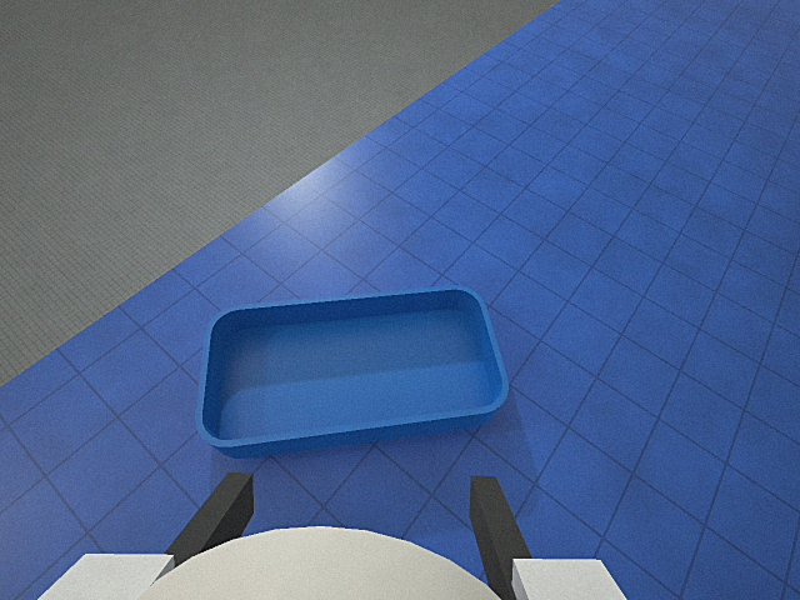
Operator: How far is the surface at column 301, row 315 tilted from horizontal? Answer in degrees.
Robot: 90
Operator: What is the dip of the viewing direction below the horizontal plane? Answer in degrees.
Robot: 57
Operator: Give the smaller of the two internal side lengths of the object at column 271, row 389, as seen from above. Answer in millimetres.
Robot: 99
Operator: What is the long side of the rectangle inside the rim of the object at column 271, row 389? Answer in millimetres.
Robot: 209
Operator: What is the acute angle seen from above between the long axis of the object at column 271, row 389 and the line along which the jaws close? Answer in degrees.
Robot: 9
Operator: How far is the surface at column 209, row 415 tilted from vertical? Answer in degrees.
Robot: 0
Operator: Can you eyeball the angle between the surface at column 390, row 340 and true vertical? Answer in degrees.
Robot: 90
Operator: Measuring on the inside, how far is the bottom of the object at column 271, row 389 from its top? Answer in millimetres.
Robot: 31
